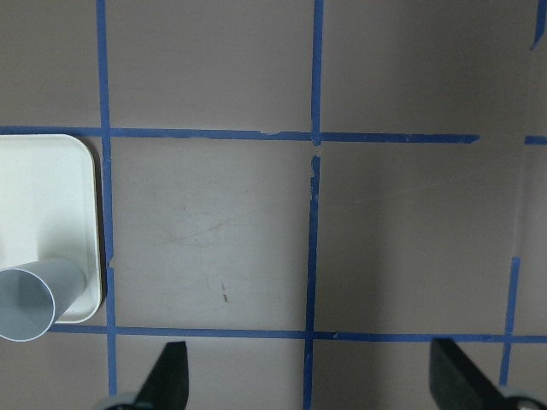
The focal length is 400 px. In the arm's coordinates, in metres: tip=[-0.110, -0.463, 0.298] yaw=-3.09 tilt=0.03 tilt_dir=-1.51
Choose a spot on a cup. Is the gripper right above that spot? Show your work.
Cup: at (29, 299)
Spot straight below the gripper: (288, 233)
Error right in the picture ≈ -0.298 m
Error up in the picture ≈ -0.067 m
Picture right, in the arm's axes = (cos(yaw), sin(yaw)) = (cos(-3.09), sin(-3.09)) = (-0.999, -0.052)
Picture up, in the arm's axes = (-sin(yaw), cos(yaw)) = (0.052, -0.999)
Move = error right · picture right + error up · picture up = -0.298 · (-0.999, -0.052) + (-0.067) · (0.052, -0.999) = (0.294, 0.082) m
Target = tip + move = (-0.110, -0.463) + (0.294, 0.082) = (0.184, -0.381) m
Distance to move = √(0.294² + 0.082²) = 0.305 m
Lined up (within 0.02 m)? 0.305 ≥ 0.02, so no
